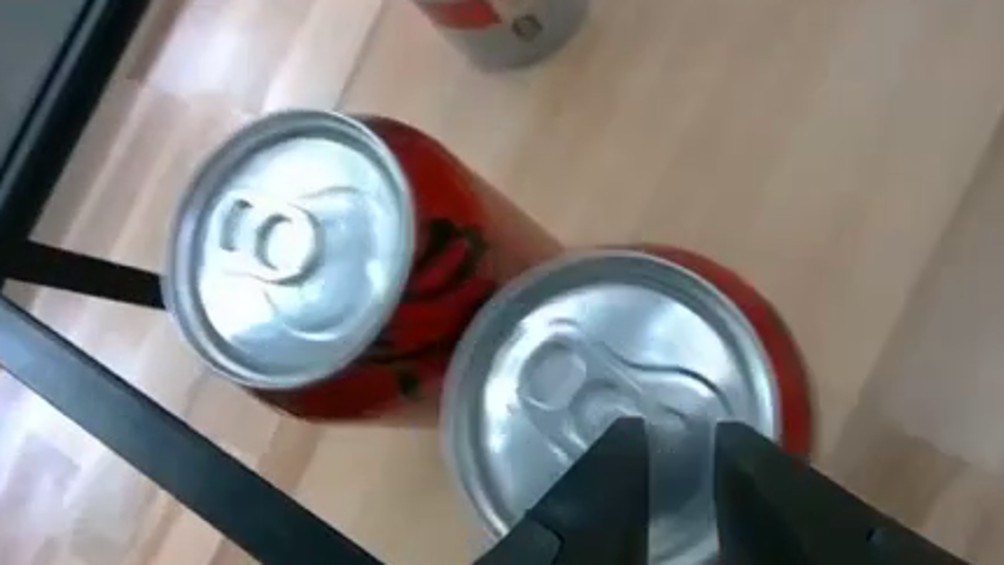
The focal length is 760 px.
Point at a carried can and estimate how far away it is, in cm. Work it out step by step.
Position in the image: (349, 243)
Edges: (248, 387), (430, 139)
Apparent span = √((430 − 248)² + (387 − 139)²) = 308 px
Real span ≈ 5.7 cm
Depth = focal length × real span ÷ apparent span = 760 × 5.7 ÷ 308 = 14.1 cm
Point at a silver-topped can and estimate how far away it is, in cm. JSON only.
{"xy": [612, 337], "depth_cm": 12.2}
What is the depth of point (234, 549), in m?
0.326
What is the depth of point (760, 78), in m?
0.251
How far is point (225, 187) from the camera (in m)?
0.146
